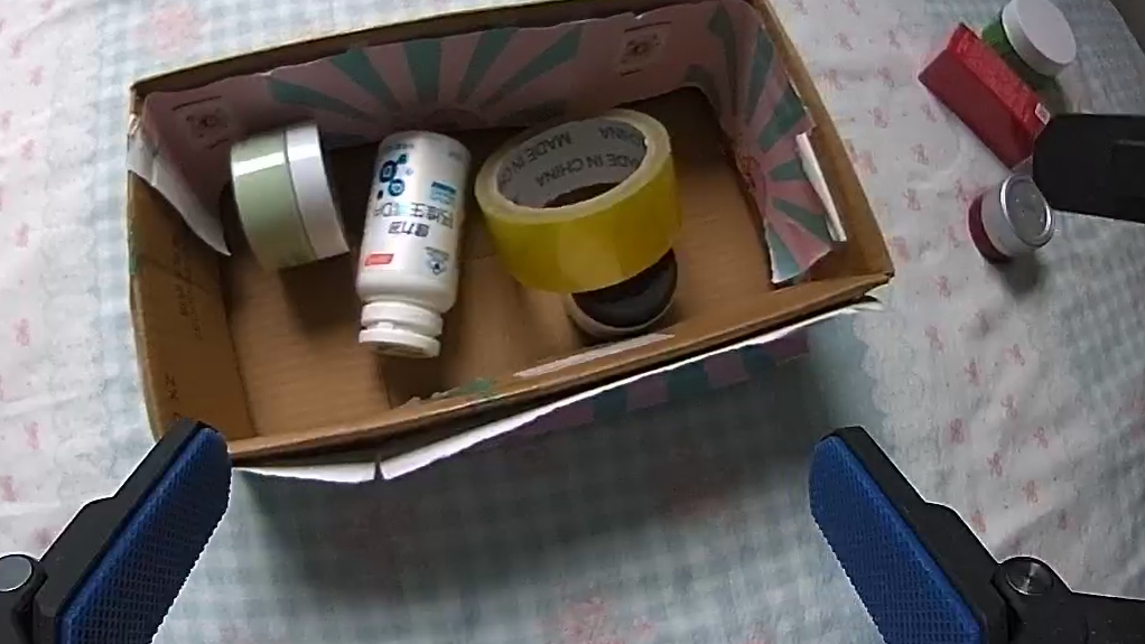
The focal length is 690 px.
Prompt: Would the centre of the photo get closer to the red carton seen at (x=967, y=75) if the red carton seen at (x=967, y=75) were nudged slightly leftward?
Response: yes

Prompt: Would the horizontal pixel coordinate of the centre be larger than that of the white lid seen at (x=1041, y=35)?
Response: no

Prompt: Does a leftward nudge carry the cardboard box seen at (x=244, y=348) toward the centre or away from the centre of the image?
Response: away from the centre

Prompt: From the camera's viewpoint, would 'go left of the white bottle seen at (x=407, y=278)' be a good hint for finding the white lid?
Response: no

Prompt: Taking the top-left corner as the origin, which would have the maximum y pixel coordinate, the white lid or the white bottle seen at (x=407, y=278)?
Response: the white bottle

